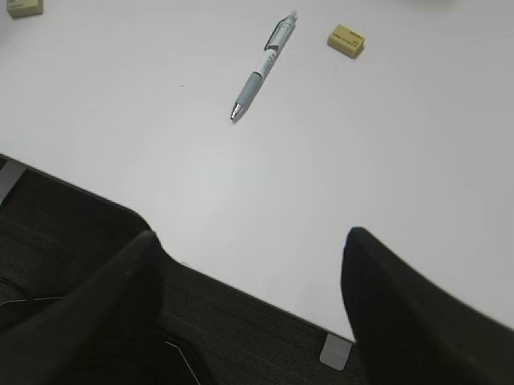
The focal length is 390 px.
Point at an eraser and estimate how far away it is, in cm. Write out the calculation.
Position in the image: (345, 41)
Edges: (331, 33), (362, 50)
Apparent span = sqrt((362 - 331)^2 + (50 - 33)^2) = 35 px
Actual span ≈ 3.6 cm
Depth = focal length * actual span / apparent span = 390 * 3.6 / 35 = 40.1 cm
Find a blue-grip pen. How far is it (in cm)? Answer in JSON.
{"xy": [263, 71], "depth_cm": 38.3}
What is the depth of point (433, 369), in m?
0.07
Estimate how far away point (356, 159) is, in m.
0.35
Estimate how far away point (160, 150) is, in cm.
35.5
